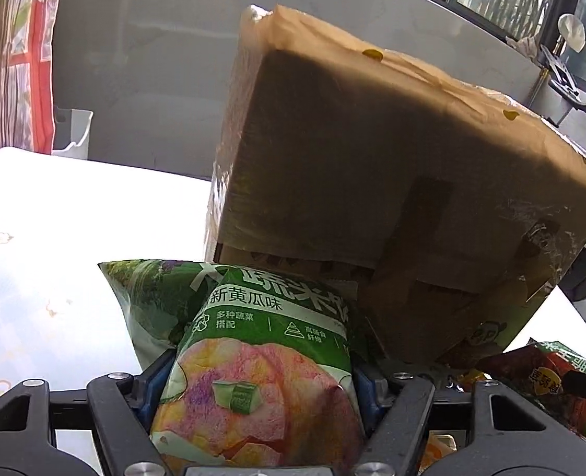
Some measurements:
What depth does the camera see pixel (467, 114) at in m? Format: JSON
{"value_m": 0.190}
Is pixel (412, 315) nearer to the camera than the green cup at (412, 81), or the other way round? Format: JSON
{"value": null}
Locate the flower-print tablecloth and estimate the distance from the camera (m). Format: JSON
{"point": null, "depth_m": null}
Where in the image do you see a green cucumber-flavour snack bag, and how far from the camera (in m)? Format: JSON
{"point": [262, 325], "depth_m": 0.112}
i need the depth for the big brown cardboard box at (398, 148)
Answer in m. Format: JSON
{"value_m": 0.199}
